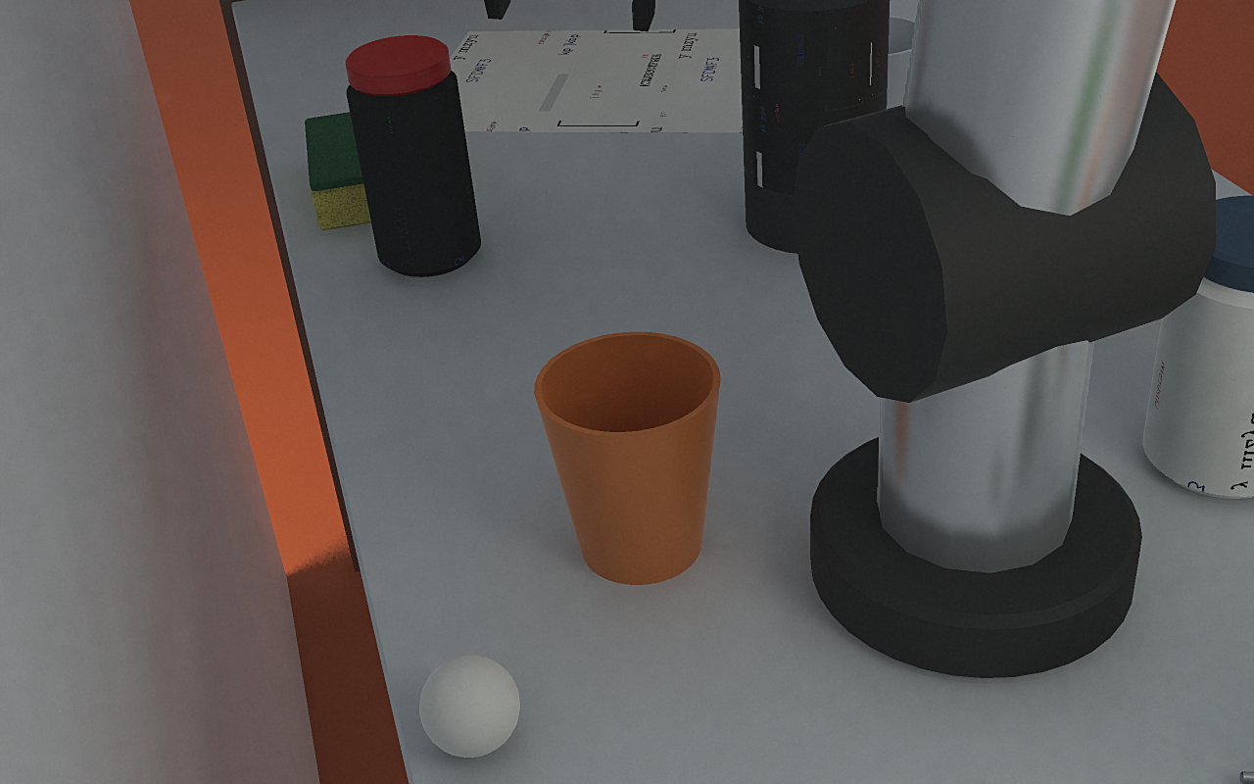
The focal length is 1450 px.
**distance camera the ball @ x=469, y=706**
Roughly 21.9 inches.

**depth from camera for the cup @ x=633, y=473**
Roughly 24.0 inches.

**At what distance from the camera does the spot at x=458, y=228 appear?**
Roughly 35.3 inches.

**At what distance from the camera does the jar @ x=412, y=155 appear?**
Roughly 33.7 inches.

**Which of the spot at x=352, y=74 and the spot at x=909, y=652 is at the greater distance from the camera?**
The spot at x=352, y=74.

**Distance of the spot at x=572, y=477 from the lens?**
Roughly 24.6 inches.

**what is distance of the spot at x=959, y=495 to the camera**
Roughly 22.7 inches.

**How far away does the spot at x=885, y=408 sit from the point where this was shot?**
Roughly 23.3 inches.

